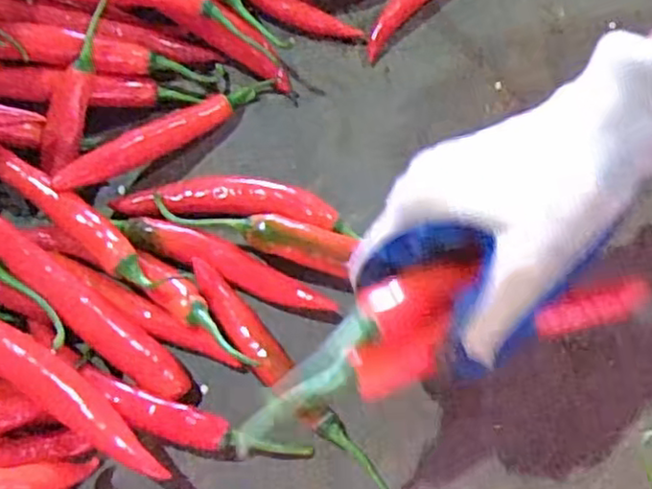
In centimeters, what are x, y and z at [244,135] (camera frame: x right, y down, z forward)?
(-4.8, -6.3, 40.3)

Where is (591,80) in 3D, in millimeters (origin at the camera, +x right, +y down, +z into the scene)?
(102, -64, 267)

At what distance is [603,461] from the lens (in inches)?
13.57

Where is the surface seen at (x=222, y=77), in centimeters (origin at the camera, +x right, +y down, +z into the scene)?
(-6.1, -9.9, 40.9)

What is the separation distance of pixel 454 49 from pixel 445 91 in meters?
0.028

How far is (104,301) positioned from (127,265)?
0.022 metres

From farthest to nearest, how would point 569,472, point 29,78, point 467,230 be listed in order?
point 29,78 > point 569,472 > point 467,230

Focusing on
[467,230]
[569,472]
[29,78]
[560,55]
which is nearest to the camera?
[467,230]

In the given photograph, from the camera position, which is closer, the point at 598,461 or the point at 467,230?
the point at 467,230

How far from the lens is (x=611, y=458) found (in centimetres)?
34.5

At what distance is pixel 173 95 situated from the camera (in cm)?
40.5

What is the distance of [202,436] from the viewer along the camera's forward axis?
0.336 metres

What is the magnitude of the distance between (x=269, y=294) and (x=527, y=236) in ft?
0.519

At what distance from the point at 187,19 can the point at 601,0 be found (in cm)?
25.7

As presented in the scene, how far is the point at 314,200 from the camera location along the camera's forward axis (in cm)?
37.6

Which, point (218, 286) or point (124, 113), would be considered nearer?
point (218, 286)

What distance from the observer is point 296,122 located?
0.407 metres

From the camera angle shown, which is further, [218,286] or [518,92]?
[518,92]

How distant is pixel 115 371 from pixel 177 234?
3.03 inches

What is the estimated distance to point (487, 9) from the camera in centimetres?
42.7

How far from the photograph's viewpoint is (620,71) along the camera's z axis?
243 millimetres

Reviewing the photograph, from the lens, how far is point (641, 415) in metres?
0.350
